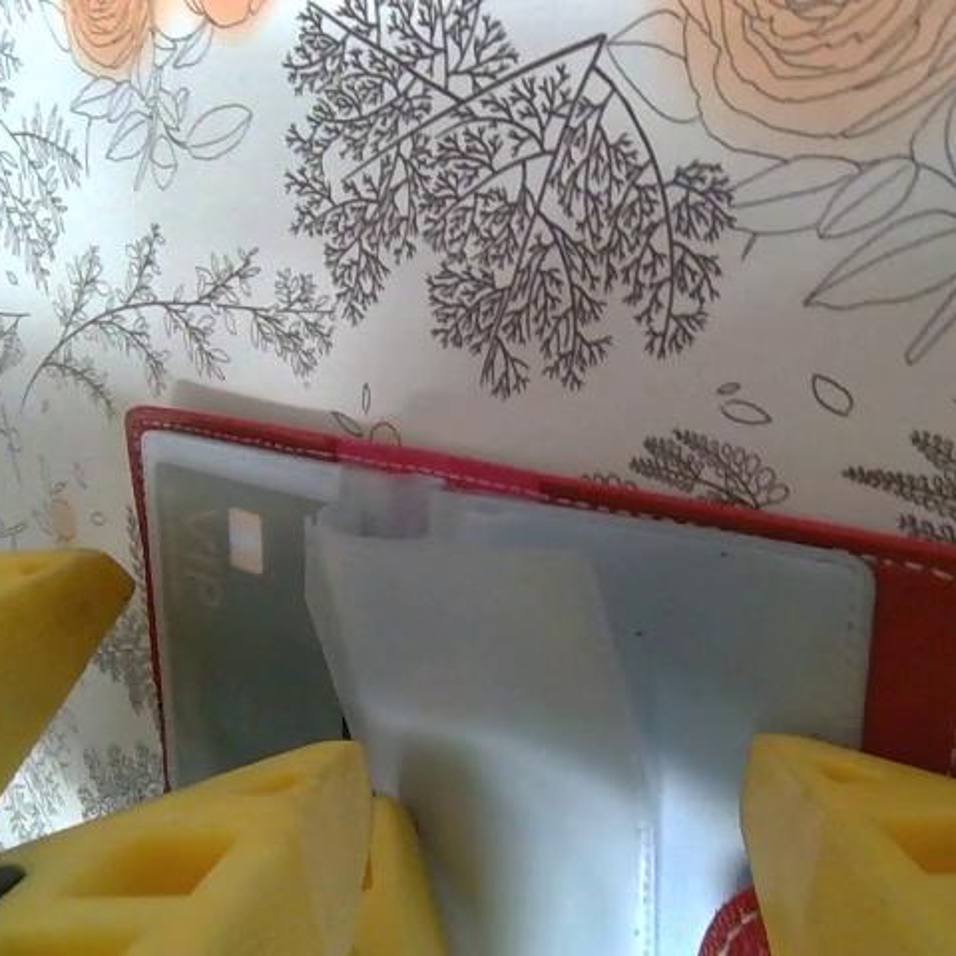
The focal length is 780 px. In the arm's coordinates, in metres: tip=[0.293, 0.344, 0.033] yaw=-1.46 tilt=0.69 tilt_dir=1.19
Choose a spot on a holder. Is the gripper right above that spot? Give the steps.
Holder: at (925, 638)
Spot straight below the gripper: (618, 732)
Gap right in the picture: about 0.036 m
Gap up in the picture: about 0.019 m
Picture right, in the arm's axes = (cos(yaw), sin(yaw)) = (cos(-1.46), sin(-1.46)) = (0.111, -0.994)
Picture up, in the arm's axes = (-sin(yaw), cos(yaw)) = (0.994, 0.111)
Move = gap right * picture right + gap up * picture up = 0.036 * (0.111, -0.994) + 0.019 * (0.994, 0.111) = (0.023, -0.034) m
Target = tip + move = (0.293, 0.344) + (0.023, -0.034) = (0.316, 0.310) m
Distance to move = sqrt(0.023^2 + (-0.034)^2) = 0.041 m
Lined up (within 0.02 m)? 0.041 >= 0.02, so no
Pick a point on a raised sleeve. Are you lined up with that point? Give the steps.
Raised sleeve: at (506, 717)
Spot straight below the gripper: (618, 732)
Gap right in the picture: about -0.017 m
Gap up in the picture: about -0.001 m
Picture right, in the arm's axes = (cos(yaw), sin(yaw)) = (cos(-1.46), sin(-1.46)) = (0.111, -0.994)
Picture up, in the arm's axes = (-sin(yaw), cos(yaw)) = (0.994, 0.111)
Move = gap right * picture right + gap up * picture up = -0.017 * (0.111, -0.994) + (-0.001) * (0.994, 0.111) = (-0.003, 0.017) m
Target = tip + move = (0.293, 0.344) + (-0.003, 0.017) = (0.290, 0.361) m
Distance to move = sqrt((-0.003)^2 + 0.017^2) = 0.017 m
Lined up (within 0.02 m)? 0.017 < 0.02, so yes
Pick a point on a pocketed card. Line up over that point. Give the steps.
Pocketed card: at (247, 638)
Spot straight below the gripper: (618, 732)
Gap right in the picture: about -0.075 m
Gap up in the picture: about 0.001 m
Picture right, in the arm's axes = (cos(yaw), sin(yaw)) = (cos(-1.46), sin(-1.46)) = (0.111, -0.994)
Picture up, in the arm's axes = (-sin(yaw), cos(yaw)) = (0.994, 0.111)
Move = gap right * picture right + gap up * picture up = -0.075 * (0.111, -0.994) + 0.001 * (0.994, 0.111) = (-0.007, 0.075) m
Target = tip + move = (0.293, 0.344) + (-0.007, 0.075) = (0.286, 0.419) m
Distance to move = sqrt((-0.007)^2 + 0.075^2) = 0.075 m
Lined up already (within 0.02 m)? 0.075 >= 0.02, so no
